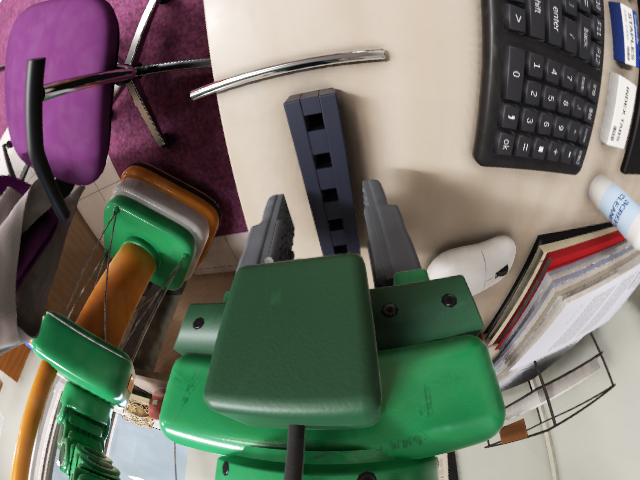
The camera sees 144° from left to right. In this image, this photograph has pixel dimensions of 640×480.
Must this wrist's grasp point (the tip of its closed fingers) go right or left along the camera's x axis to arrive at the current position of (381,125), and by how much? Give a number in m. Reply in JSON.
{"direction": "right", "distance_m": 0.039}

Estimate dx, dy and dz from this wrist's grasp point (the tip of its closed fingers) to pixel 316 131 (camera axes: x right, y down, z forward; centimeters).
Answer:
(-0.6, -4.1, -1.9)

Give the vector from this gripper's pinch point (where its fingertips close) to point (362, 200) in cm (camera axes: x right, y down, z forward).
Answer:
(3.0, -1.1, 4.6)

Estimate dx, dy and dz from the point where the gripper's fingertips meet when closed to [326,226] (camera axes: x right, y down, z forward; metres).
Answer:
(0.001, 0.012, 0.026)

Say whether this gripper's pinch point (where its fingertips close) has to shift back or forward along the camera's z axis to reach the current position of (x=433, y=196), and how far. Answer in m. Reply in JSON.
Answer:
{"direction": "forward", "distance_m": 0.042}

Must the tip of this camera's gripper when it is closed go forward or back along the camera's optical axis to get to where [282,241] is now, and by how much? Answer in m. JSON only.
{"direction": "back", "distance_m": 0.022}

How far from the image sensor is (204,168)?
3.061 feet

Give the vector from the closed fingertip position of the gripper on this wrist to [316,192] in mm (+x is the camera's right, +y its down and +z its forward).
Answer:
(-6, -10, 7)

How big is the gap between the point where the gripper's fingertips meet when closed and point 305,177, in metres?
0.022

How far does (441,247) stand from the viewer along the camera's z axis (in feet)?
0.776

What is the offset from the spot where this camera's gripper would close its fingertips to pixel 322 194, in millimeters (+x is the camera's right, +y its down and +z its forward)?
(-2, -9, 11)

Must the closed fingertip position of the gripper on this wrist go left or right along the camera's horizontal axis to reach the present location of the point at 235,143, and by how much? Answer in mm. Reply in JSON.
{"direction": "left", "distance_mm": 66}

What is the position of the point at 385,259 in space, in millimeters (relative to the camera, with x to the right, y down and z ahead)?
(25, 7, 95)

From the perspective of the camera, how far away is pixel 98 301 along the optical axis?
0.560m

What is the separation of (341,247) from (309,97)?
0.394 feet

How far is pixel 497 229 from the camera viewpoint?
22.0 cm

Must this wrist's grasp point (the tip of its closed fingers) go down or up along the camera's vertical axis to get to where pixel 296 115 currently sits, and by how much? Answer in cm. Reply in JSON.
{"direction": "up", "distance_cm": 4.9}

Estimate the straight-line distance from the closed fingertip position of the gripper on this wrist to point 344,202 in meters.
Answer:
0.018

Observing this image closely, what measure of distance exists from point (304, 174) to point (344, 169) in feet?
0.083

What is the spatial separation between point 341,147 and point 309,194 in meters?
0.038
